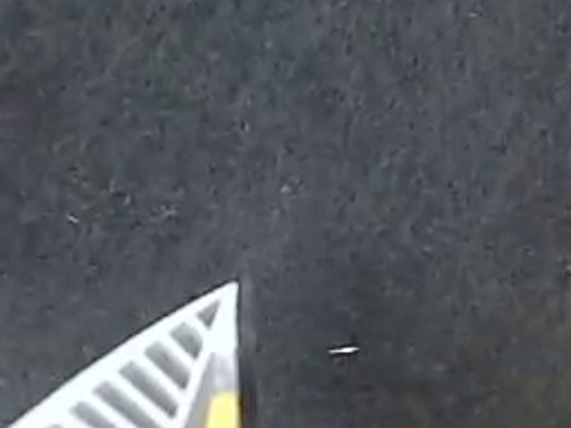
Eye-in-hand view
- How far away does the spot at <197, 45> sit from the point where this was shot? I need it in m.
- 0.163 metres
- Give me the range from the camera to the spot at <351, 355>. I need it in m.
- 0.163 metres
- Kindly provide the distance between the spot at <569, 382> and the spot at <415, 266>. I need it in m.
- 0.032 metres
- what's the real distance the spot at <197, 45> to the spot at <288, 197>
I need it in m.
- 0.029 metres
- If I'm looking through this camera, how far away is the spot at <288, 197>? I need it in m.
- 0.163 metres
